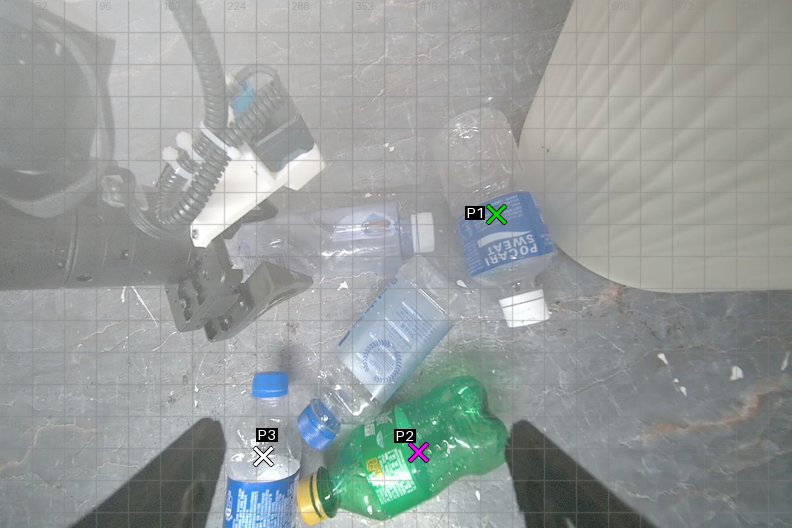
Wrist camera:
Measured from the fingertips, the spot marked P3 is 18.2 cm away.
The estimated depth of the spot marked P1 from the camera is 21.4 cm.
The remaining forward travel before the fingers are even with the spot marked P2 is 6.5 cm.
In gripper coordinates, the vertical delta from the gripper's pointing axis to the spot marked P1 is 2.1 cm up.
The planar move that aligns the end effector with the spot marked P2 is 3.8 cm right and 11.1 cm down.
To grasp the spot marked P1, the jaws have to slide right.
